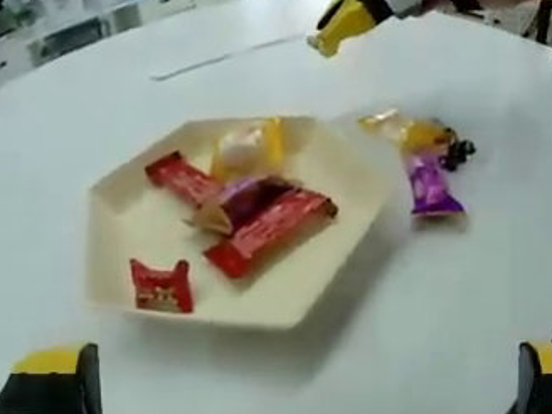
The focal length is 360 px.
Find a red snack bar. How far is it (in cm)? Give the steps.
Position in the image: (300, 206)
Edge pixels: (215, 267), (323, 195)
Span in pixels = sqrt((323 - 215)^2 + (267 - 195)^2) = 130 px
Physical span: about 8.5 cm
Depth = focal length * physical span / span in pixels = 360 * 8.5 / 130 = 23.5 cm
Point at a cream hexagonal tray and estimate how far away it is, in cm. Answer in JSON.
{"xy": [135, 219], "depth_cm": 24.9}
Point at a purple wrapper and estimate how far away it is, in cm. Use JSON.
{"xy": [431, 194], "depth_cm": 24.3}
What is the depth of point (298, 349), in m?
0.174
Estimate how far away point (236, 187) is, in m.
0.226
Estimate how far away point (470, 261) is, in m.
0.209
